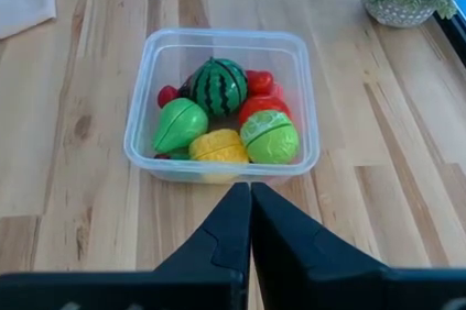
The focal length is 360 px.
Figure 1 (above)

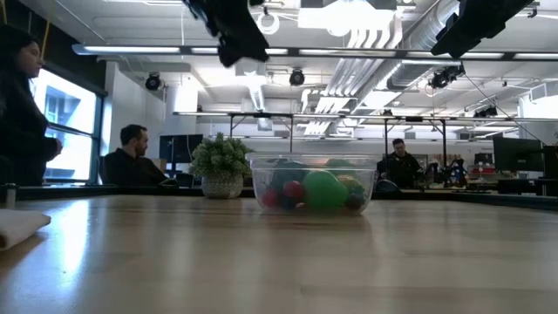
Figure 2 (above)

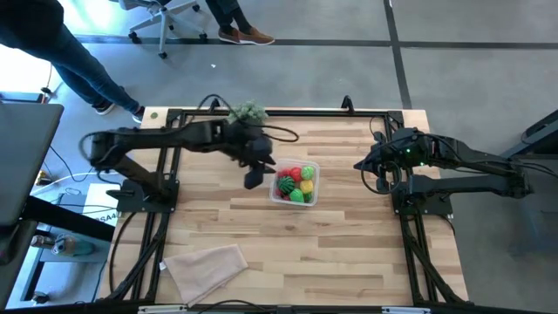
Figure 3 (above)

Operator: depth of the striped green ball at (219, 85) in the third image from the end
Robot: about 365 mm
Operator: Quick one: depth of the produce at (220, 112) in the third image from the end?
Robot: about 372 mm
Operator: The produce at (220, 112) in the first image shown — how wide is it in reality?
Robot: about 59 mm
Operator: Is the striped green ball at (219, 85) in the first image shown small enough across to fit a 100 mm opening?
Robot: yes
